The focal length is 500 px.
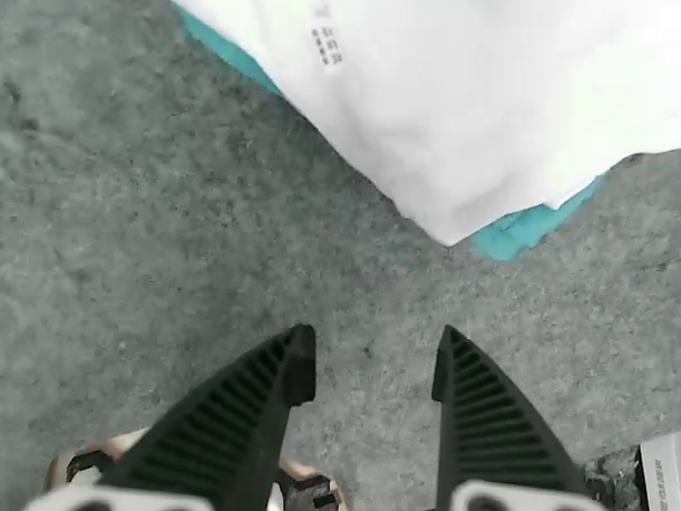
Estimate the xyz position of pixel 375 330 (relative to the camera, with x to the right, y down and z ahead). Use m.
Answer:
(0.017, 0.037, 0.244)

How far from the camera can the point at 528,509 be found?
2.76 inches

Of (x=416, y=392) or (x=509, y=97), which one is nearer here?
(x=509, y=97)

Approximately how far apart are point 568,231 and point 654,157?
0.173 feet

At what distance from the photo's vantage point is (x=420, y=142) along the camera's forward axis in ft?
0.46

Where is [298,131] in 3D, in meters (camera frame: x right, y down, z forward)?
(-0.018, -0.054, 0.220)

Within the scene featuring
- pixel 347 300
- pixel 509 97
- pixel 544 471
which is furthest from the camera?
pixel 347 300

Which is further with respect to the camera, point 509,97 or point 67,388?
point 67,388

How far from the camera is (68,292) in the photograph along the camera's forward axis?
0.23 metres

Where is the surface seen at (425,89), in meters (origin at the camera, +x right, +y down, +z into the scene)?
(0.023, -0.045, 0.137)

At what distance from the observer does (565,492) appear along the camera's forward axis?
77 millimetres

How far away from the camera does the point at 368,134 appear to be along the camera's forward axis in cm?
14.3

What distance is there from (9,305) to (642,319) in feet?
0.99

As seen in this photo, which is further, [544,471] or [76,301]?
[76,301]

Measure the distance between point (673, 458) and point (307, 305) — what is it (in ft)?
3.46

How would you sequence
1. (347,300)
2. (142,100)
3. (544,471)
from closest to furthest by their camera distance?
(544,471) → (142,100) → (347,300)

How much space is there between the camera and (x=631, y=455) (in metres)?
1.05

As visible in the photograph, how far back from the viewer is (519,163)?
0.15 m

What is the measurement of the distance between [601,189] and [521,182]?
0.369 ft

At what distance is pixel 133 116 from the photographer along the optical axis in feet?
0.70

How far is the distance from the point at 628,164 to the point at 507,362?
11.2 cm

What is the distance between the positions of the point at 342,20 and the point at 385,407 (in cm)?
18.5

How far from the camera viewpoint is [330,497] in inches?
10.32
